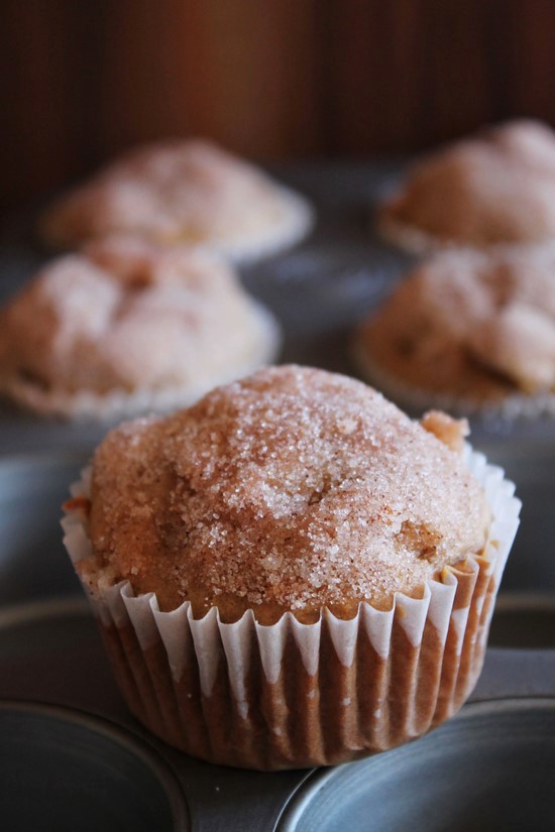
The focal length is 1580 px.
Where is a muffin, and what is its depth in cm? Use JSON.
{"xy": [290, 568], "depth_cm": 23.9}
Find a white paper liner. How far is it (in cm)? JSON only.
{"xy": [313, 643], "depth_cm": 23.8}
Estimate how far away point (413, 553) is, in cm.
24.4
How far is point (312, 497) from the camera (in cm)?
24.8
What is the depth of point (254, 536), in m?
0.243
